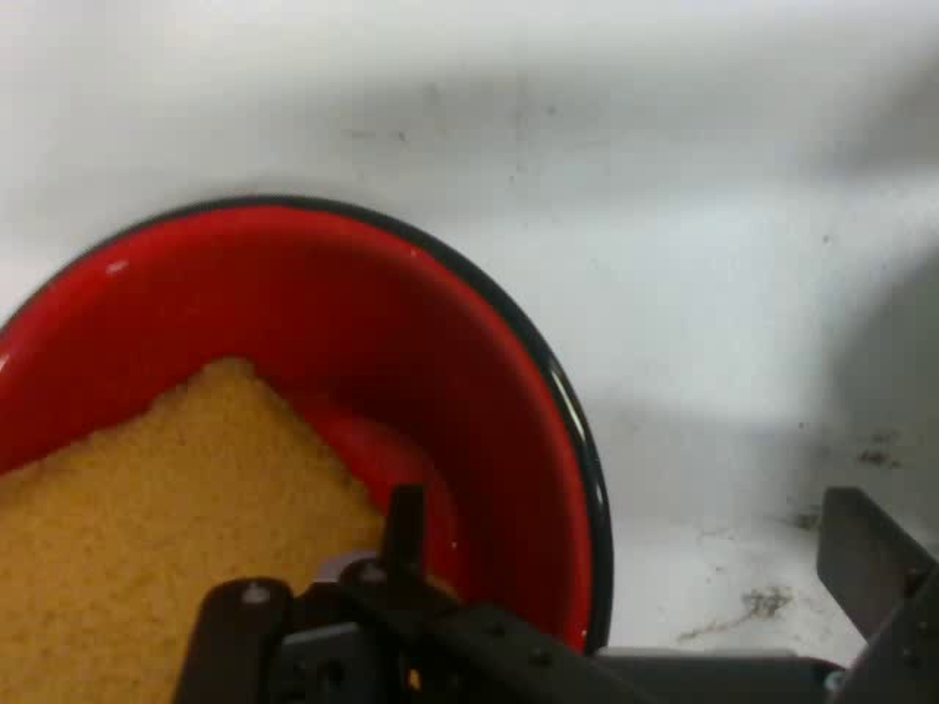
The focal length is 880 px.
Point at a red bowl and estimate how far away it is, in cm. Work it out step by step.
Pixel: (389, 341)
Endpoints: (34, 295), (599, 468)
Apparent size = √((599 - 34)² + (468 - 295)²) = 591 px
Actual size ≈ 13.0 cm
Distance = focal length × actual size / apparent size = 880 × 13.0 / 591 = 19.4 cm
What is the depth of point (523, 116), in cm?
23.7
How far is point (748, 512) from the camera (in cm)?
22.5
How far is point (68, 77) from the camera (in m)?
0.254
